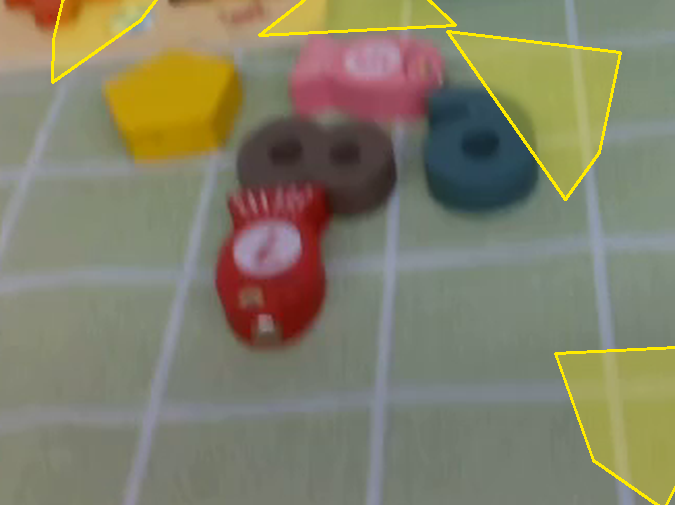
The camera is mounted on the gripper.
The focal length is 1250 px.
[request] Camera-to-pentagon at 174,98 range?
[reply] The pentagon at 174,98 appears at a camera distance of 32.4cm.
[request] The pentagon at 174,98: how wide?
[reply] The breadth of the pentagon at 174,98 is about 3.5cm.
